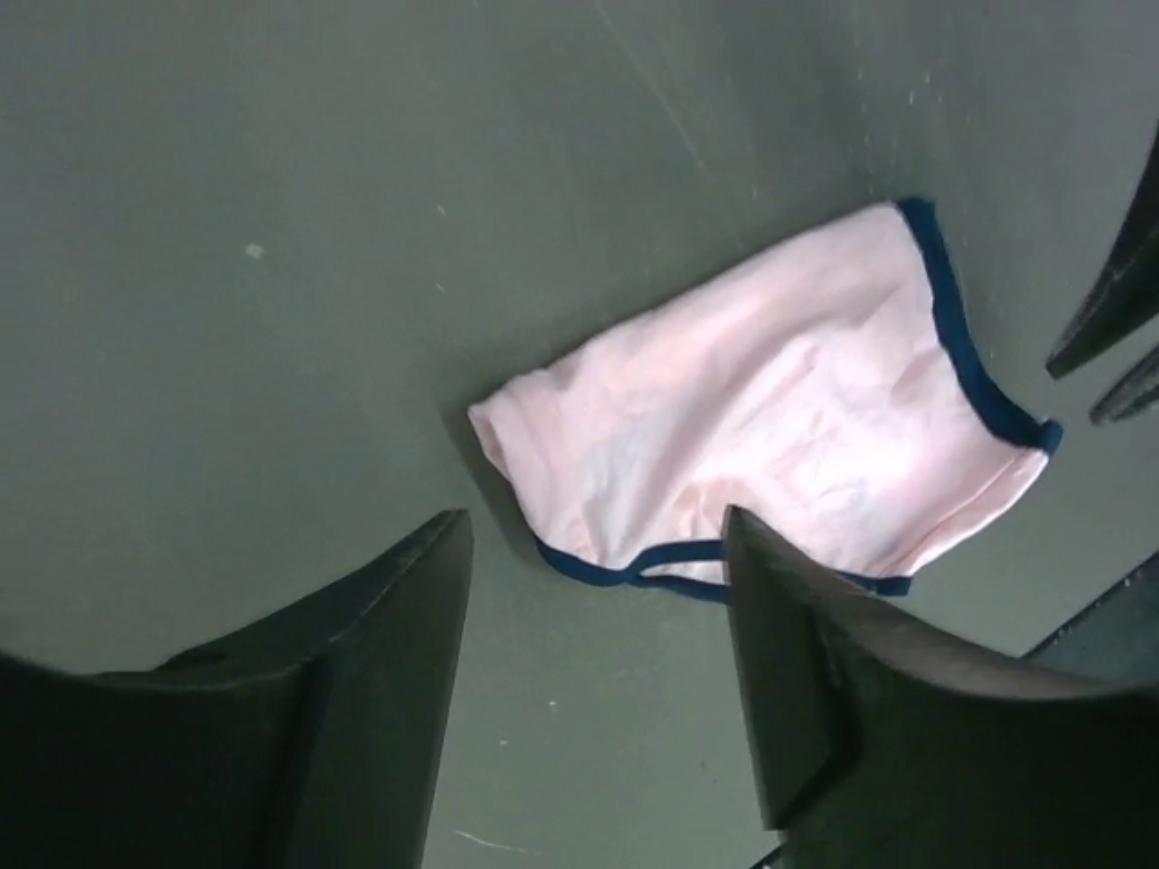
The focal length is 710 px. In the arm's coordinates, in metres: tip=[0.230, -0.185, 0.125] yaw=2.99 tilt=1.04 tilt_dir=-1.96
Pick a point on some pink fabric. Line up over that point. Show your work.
Pink fabric: at (790, 393)
Spot straight below the gripper: (484, 525)
Error right in the picture ~ 0.119 m
Error up in the picture ~ 0.051 m
Picture right, in the arm's axes = (cos(yaw), sin(yaw)) = (cos(2.99), sin(2.99)) = (-0.989, 0.151)
Picture up, in the arm's axes = (-sin(yaw), cos(yaw)) = (-0.151, -0.989)
Move = error right * picture right + error up * picture up = 0.119 * (-0.989, 0.151) + 0.051 * (-0.151, -0.989) = (-0.125, -0.032) m
New position = tip + move = (0.230, -0.185) + (-0.125, -0.032) = (0.105, -0.217) m
Length of the move = sqrt((-0.125)**2 + (-0.032)**2) = 0.129 m
Lined up already (within 0.02 m)? 0.129 >= 0.02, so no
